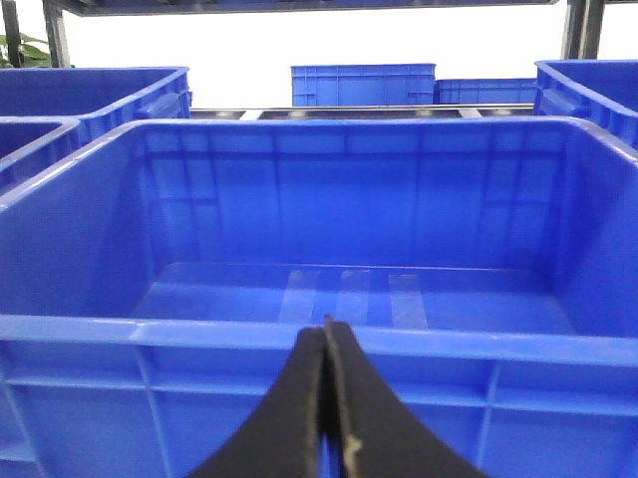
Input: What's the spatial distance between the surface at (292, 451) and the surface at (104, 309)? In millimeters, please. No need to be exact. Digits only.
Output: 398
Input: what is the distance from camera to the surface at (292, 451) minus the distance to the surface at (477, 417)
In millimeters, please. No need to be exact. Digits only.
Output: -134
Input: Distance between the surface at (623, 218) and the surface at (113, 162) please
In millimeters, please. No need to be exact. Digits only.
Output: 408
